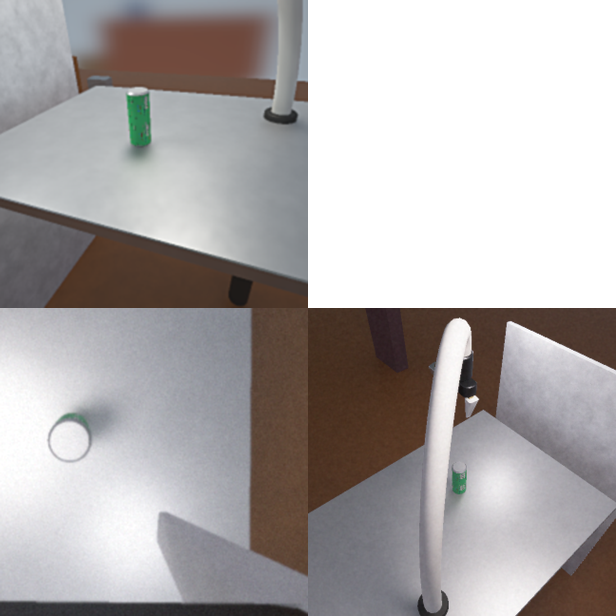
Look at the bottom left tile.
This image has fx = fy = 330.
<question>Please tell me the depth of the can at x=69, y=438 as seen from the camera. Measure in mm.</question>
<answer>The distance from the camera to the can at x=69, y=438 is 372 millimeters.</answer>
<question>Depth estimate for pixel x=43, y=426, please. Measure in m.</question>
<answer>The depth of pixel x=43, y=426 is 0.490 meters.</answer>
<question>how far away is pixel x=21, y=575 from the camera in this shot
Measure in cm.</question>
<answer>Looking through the camera, pixel x=21, y=575 is about 52.8 centimeters away.</answer>
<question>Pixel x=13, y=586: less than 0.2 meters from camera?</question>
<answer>No.</answer>
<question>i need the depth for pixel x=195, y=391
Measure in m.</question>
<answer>The z-distance from the camera to pixel x=195, y=391 is 0.533 meters.</answer>
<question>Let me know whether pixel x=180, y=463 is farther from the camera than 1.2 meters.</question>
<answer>No.</answer>
